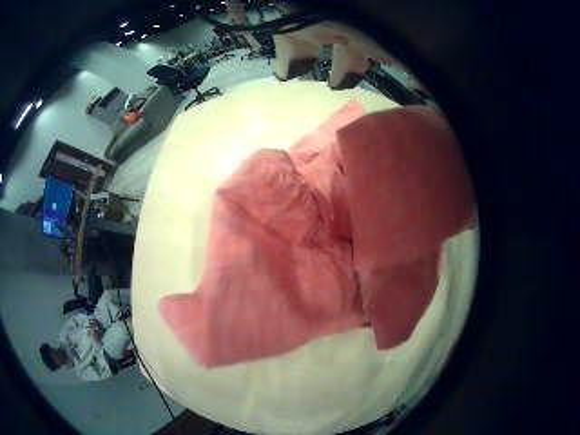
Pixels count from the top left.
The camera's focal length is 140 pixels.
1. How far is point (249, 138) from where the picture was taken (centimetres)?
About 17.7 centimetres
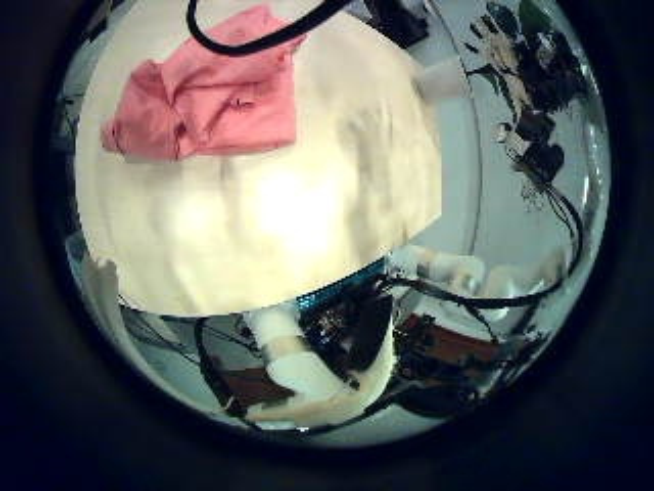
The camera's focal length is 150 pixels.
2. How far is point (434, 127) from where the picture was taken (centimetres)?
About 62.4 centimetres
